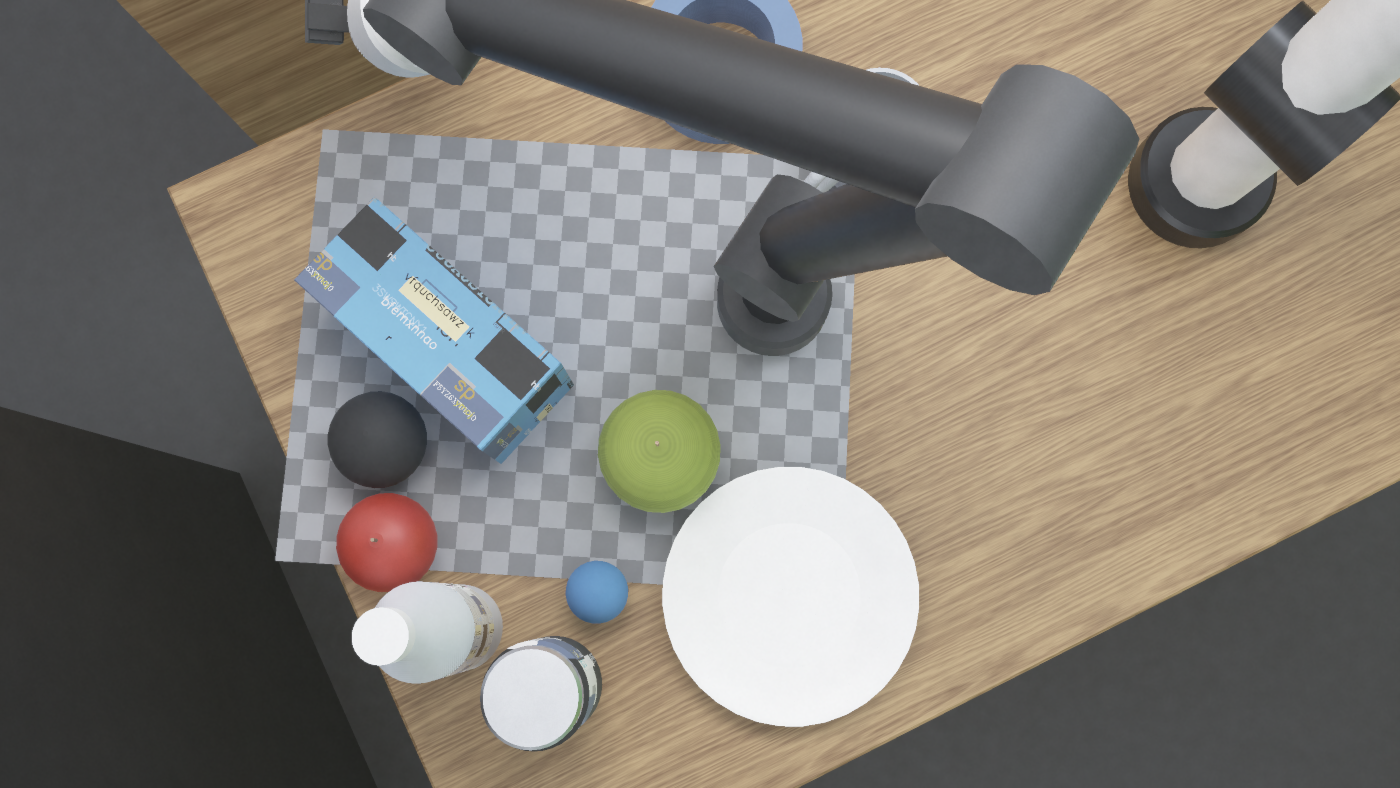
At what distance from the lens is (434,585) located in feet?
2.58

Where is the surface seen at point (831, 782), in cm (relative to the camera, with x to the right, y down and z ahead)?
(18.2, 53.7, 181.8)

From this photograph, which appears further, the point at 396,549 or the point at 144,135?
the point at 144,135

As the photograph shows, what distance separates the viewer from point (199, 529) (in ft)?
5.29

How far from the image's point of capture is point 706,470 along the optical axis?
2.870ft

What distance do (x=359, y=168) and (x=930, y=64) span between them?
0.43 m

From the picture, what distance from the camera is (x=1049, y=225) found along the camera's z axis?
49.2cm

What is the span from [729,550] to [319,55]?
0.80 m

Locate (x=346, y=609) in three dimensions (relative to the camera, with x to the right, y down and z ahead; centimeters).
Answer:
(-49.9, 30.4, 185.6)

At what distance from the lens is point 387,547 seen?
2.843 feet

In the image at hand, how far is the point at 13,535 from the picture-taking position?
1.15 meters

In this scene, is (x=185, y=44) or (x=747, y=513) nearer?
(x=747, y=513)

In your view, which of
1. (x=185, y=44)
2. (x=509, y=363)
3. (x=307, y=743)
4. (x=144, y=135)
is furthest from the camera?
(x=144, y=135)

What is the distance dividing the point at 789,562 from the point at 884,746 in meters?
1.00

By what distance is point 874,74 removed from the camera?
0.55 metres

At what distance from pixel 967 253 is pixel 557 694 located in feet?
1.30

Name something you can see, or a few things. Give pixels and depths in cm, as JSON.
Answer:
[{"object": "ball", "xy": [377, 439], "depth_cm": 87.3}]

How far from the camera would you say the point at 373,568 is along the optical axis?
868mm
